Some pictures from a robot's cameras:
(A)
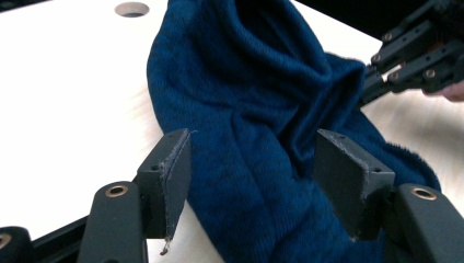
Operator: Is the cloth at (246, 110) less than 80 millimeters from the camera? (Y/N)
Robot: N.
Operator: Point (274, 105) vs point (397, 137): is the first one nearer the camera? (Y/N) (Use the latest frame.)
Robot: Y.
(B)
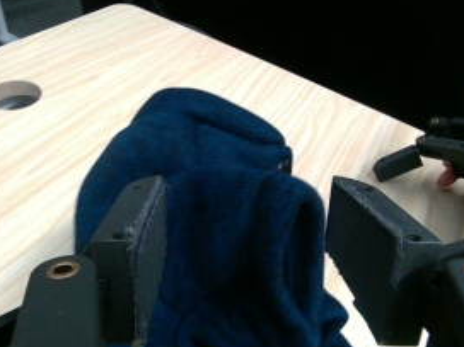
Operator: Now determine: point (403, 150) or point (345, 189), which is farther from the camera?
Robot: Point (403, 150).
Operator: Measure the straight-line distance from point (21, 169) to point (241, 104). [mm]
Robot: ~224 millimeters.
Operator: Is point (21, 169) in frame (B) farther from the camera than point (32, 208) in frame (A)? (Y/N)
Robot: Y.
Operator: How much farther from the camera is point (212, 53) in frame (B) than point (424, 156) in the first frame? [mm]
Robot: 217 millimeters.
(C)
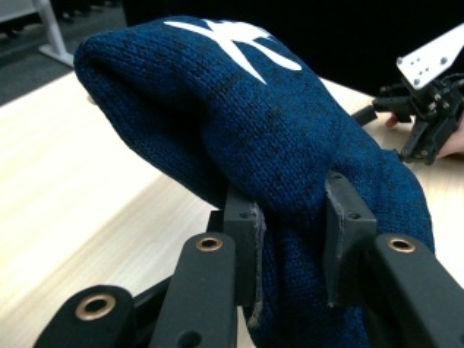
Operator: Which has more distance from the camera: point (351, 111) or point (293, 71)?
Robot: Point (351, 111).
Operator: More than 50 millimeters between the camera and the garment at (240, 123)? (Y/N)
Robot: Y.
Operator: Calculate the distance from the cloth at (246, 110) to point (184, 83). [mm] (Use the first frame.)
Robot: ~56 millimeters.
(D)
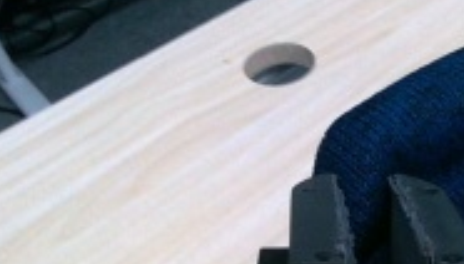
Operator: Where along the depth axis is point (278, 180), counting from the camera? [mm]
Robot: ~304 millimeters.
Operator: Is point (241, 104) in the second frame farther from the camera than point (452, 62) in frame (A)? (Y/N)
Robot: Y.
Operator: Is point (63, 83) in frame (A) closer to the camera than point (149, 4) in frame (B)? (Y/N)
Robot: Y.
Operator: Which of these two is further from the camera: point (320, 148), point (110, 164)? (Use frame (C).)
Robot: Point (110, 164).
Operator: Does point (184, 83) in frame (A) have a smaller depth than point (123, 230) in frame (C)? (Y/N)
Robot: Y.
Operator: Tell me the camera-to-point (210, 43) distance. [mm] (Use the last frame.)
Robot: ~419 millimeters.
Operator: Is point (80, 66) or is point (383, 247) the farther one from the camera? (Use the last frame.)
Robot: Point (80, 66).
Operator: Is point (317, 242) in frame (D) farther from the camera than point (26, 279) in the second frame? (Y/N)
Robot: N.
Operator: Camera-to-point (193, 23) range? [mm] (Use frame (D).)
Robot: ~1746 millimeters.
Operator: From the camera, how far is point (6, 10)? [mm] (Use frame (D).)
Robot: ~1898 millimeters.
